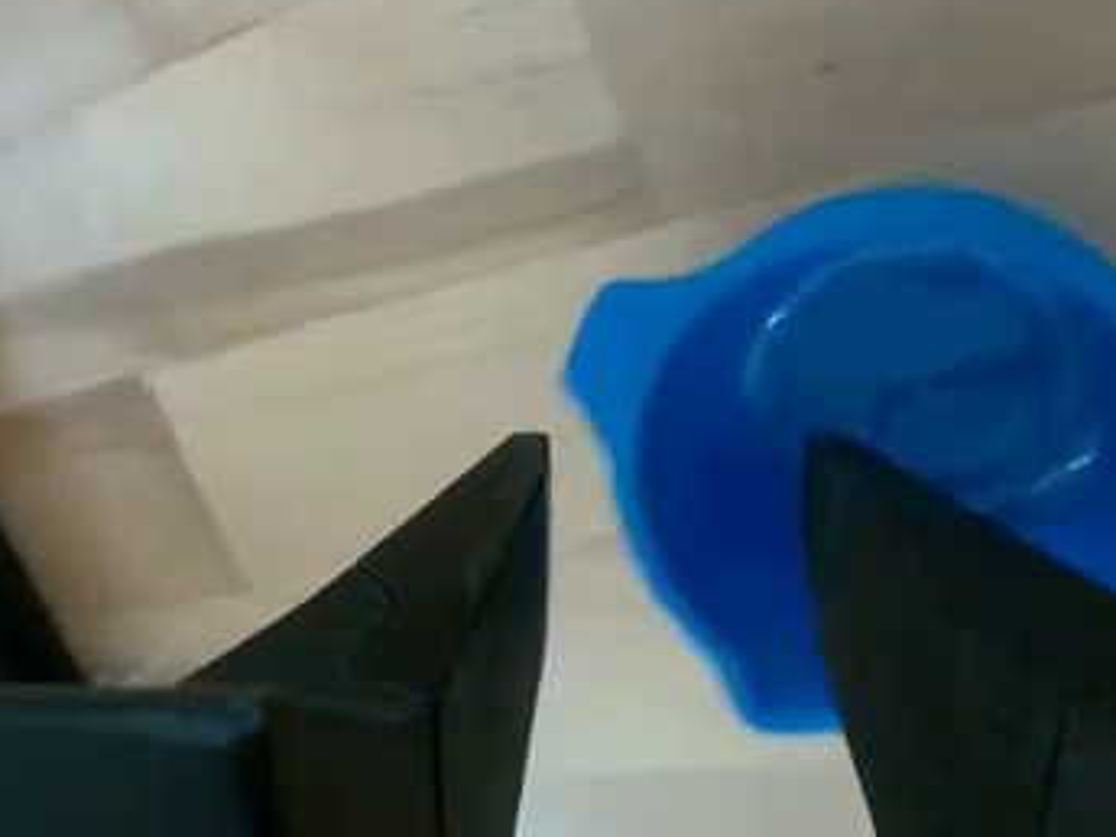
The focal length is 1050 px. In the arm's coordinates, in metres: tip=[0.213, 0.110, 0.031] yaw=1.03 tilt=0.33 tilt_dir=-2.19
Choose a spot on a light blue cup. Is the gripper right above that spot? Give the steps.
Light blue cup: at (922, 326)
Where the gripper would land: (698, 420)
Offset right in the image ≈ 0.025 m
Offset up in the image ≈ 0.008 m
Image right, in the arm's axes = (cos(yaw), sin(yaw)) = (cos(1.03), sin(1.03)) = (0.515, 0.857)
Image up, in the arm's axes = (-sin(yaw), cos(yaw)) = (-0.857, 0.515)
Move = offset right × image right + offset up × image up = 0.025 × (0.515, 0.857) + 0.008 × (-0.857, 0.515) = (0.006, 0.026) m
New position = tip + move = (0.213, 0.110) + (0.006, 0.026) = (0.219, 0.136) m
Length of the move = √(0.006² + 0.026²) = 0.027 m
Lined up (within 0.02 m)? 0.027 ≥ 0.02, so no
